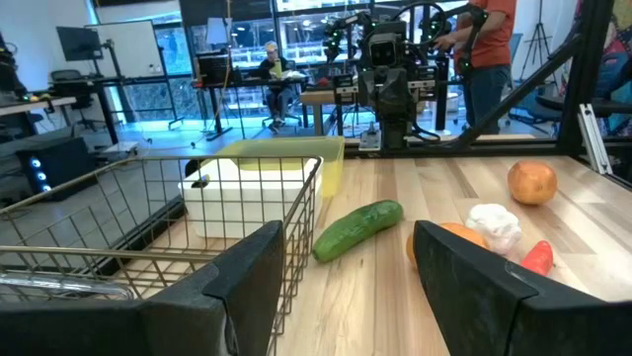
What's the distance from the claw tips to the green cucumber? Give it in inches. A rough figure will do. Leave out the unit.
13

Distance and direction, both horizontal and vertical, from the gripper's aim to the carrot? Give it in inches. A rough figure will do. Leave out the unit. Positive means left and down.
-9, +5

